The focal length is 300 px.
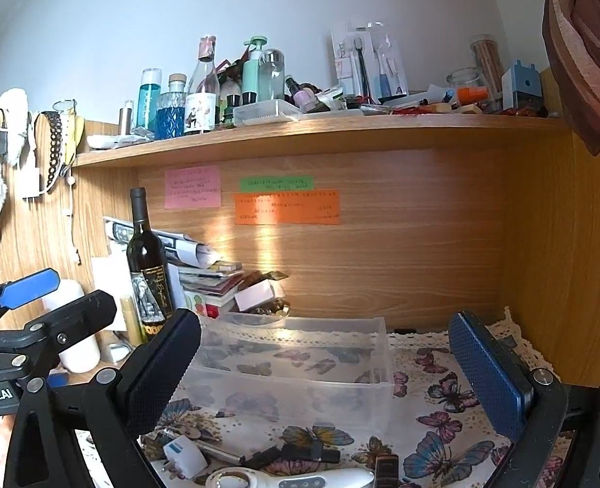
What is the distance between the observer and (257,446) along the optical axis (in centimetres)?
27.1

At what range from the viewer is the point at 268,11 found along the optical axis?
0.49 meters

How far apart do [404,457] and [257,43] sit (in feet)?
2.12

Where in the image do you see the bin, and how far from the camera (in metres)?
(298,369), 0.421 metres

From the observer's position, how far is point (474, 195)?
45.6cm

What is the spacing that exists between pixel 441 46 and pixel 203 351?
710 mm

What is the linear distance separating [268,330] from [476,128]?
0.43 meters

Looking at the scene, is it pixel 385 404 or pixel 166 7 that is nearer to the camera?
pixel 385 404

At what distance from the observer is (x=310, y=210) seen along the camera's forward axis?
54.1 centimetres

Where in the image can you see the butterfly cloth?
[447,398]

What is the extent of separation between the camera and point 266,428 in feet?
0.98

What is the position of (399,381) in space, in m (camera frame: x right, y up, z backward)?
(0.137, -0.196, -0.370)

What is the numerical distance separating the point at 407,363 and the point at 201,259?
1.349 ft

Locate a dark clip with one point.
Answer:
(303, 453)

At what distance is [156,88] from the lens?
1.516ft

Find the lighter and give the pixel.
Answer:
(385, 480)

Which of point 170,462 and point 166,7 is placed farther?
point 166,7

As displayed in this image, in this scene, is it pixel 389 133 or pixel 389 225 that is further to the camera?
pixel 389 225

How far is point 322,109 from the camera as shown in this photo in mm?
310

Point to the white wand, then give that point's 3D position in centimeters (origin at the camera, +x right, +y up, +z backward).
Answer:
[284,484], at (-2.0, -21.8, -20.2)

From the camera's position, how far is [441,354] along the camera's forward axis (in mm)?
412

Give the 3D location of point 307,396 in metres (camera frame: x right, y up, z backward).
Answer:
(0.005, -0.165, -0.291)
